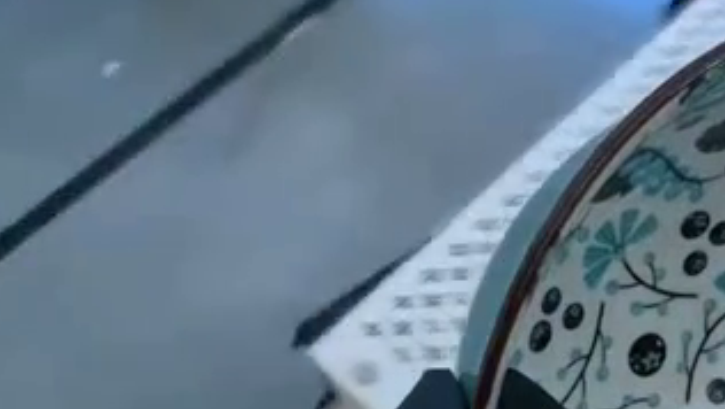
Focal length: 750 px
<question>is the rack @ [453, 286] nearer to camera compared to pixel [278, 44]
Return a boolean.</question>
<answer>True</answer>
